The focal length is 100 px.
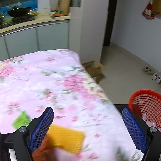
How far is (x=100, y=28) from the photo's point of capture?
40.27 inches

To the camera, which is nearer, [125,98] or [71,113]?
[71,113]

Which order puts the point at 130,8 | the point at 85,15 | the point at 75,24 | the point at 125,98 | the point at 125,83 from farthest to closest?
the point at 130,8 > the point at 125,83 > the point at 125,98 > the point at 75,24 > the point at 85,15

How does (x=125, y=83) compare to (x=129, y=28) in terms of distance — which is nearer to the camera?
(x=125, y=83)

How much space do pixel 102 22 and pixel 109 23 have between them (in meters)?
1.324

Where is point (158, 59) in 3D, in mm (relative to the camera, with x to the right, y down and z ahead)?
(1424, -405, 1503)

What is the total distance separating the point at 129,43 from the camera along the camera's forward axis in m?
1.995

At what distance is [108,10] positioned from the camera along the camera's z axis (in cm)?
181.1

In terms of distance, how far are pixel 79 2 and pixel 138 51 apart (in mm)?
1604

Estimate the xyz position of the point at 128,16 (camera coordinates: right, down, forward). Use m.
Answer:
(0.973, -1.337, 1.692)

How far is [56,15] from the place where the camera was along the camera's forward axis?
1018 mm

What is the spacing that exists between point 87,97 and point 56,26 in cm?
103.5

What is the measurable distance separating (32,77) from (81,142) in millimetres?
264

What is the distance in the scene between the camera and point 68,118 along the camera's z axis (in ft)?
0.764

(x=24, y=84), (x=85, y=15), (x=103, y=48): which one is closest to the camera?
(x=24, y=84)

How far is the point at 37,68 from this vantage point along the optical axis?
37.1 cm

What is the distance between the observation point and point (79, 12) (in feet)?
2.825

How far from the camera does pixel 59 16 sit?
102.3 cm

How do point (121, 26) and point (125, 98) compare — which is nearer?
point (125, 98)

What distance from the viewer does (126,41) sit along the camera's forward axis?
79.70 inches

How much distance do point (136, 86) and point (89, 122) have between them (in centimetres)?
136.9

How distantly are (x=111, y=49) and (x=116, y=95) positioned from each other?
4.638 feet

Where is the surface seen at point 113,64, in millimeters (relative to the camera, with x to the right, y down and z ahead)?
(565, -274, 1731)
